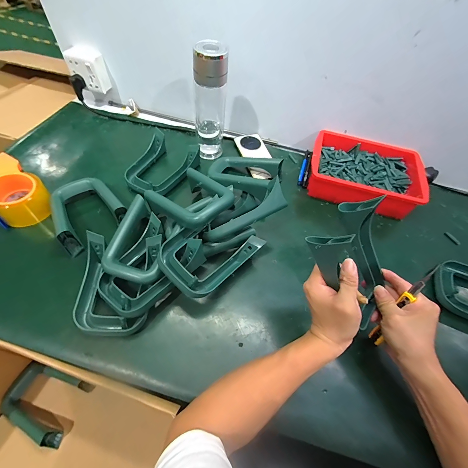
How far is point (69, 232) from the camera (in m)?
0.469
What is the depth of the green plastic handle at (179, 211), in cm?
48.1
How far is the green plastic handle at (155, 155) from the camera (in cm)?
58.8
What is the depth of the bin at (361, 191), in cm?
60.1
